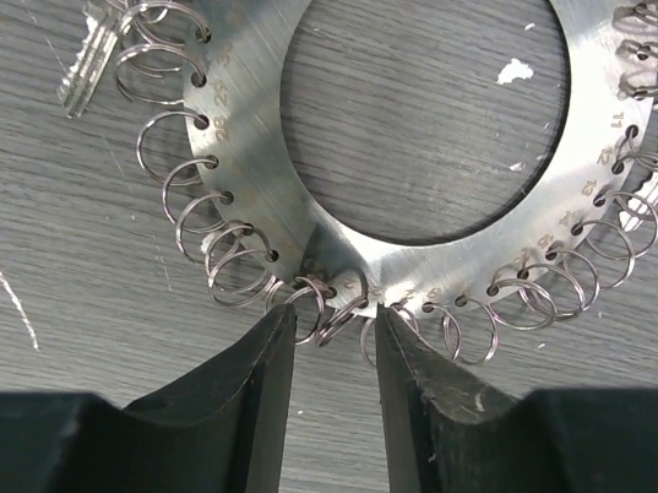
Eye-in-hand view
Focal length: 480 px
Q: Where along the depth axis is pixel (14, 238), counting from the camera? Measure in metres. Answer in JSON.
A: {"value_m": 0.152}
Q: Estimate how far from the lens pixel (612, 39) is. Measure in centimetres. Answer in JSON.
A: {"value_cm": 13.9}
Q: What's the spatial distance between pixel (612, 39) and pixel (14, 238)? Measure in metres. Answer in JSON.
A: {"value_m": 0.191}
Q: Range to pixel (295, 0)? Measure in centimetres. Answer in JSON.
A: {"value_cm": 13.4}
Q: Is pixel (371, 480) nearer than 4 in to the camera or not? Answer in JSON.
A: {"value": false}
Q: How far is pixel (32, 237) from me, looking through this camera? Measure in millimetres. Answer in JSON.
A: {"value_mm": 152}
